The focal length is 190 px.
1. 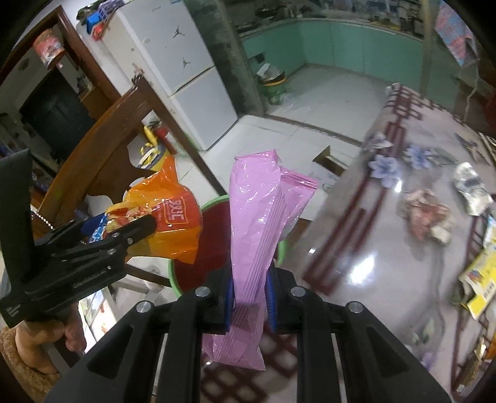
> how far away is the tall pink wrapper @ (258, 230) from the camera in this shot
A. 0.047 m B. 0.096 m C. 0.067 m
B
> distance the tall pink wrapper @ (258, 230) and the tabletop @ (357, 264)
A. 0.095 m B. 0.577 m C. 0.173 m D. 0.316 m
C
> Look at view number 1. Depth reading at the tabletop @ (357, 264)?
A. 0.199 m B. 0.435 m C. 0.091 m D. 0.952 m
A
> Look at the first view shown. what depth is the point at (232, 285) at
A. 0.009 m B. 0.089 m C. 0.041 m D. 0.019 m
B
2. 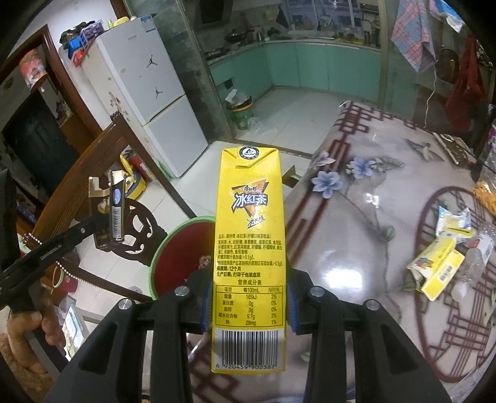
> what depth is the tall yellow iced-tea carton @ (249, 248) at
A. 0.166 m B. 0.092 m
B
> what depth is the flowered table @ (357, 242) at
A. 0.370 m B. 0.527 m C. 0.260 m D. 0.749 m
C
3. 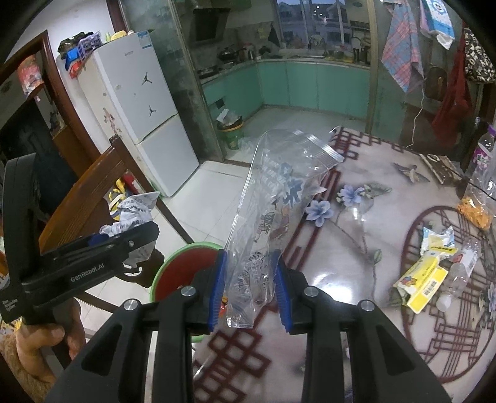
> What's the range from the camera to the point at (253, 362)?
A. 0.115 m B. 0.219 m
B
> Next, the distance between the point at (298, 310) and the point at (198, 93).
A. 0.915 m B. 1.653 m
B
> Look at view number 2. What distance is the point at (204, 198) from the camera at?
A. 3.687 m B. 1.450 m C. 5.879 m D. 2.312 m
B
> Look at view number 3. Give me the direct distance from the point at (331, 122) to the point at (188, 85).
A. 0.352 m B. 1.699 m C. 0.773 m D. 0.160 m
B
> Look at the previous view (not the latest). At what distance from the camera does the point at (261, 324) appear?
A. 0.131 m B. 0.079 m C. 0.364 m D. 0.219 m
B
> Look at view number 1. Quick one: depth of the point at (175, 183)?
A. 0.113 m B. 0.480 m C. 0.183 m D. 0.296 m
C
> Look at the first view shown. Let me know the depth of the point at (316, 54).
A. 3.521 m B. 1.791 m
B
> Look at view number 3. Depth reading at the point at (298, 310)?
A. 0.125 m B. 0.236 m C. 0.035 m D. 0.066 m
D
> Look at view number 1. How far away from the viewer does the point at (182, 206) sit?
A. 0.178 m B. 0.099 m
A
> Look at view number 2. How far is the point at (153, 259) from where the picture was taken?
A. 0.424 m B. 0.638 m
A
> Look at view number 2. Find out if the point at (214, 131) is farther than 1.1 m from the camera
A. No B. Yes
B
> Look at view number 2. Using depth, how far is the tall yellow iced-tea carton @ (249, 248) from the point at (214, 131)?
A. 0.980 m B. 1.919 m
B
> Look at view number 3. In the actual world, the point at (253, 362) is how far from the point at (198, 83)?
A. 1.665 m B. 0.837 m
A
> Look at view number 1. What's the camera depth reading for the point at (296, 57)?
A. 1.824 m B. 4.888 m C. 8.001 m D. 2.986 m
A
